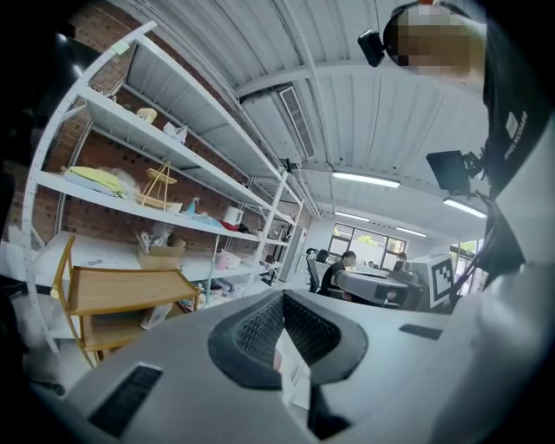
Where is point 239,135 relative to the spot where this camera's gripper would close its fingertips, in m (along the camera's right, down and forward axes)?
(-0.352, -0.801, 0.849)

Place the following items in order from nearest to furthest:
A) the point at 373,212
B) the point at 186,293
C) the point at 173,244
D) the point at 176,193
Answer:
1. the point at 186,293
2. the point at 173,244
3. the point at 176,193
4. the point at 373,212

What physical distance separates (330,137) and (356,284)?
2.37 meters

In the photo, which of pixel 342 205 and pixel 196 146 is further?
pixel 342 205

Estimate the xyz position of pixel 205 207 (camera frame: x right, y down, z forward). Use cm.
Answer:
(-93.9, -20.2, 151.2)

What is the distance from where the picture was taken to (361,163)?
7.003 ft

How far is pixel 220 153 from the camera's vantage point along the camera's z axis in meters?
1.41

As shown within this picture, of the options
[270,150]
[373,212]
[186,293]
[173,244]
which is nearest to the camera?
[186,293]

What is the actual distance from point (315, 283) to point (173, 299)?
6.325 ft

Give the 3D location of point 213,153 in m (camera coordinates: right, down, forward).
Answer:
(-0.803, -0.853, 1.363)

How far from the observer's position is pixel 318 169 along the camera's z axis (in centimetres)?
258.3

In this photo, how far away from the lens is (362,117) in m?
1.26

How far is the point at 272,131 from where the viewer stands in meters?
1.70

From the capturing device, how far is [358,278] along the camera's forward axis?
0.504ft

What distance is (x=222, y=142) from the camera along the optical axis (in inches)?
46.19

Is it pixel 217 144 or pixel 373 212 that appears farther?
pixel 373 212

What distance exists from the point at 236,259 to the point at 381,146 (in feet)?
8.49

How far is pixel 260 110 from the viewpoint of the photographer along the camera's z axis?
1.36 metres

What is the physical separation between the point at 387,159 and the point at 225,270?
2890 mm

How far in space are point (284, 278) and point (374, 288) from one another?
3.33 metres

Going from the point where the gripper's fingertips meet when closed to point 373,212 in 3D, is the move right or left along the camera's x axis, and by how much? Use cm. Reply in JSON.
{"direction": "right", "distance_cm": 290.3}

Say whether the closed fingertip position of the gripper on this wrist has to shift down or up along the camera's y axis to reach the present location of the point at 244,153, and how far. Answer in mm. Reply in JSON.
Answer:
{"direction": "up", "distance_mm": 819}

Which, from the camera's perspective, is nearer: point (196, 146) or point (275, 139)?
point (196, 146)

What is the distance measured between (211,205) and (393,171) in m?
3.10

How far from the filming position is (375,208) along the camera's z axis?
11.741 feet

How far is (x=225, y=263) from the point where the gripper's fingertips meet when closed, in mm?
1285

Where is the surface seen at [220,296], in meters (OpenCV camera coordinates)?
(-0.708, 0.861, 1.355)
